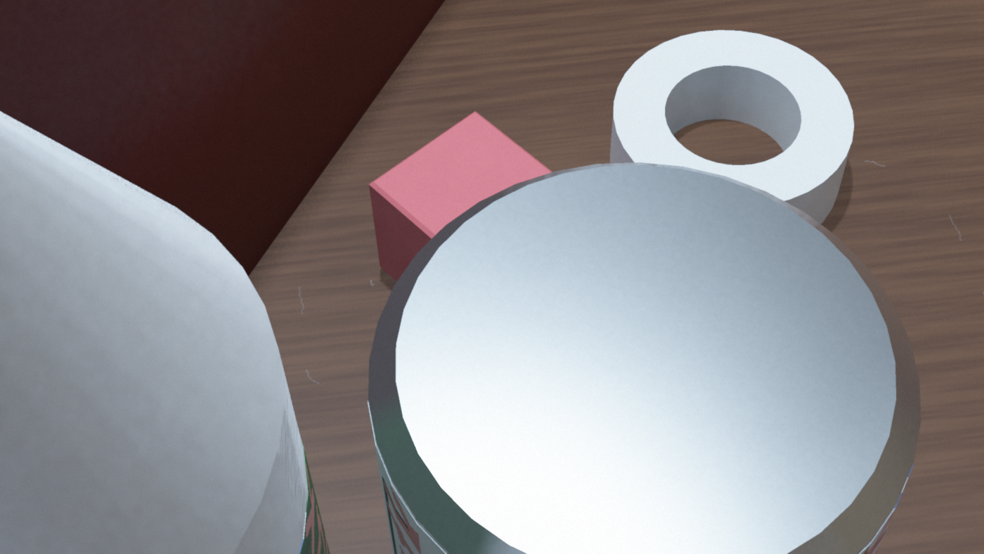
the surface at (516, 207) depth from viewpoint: 20.7 cm
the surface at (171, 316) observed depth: 13.5 cm
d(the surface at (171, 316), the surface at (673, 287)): 8.3 cm
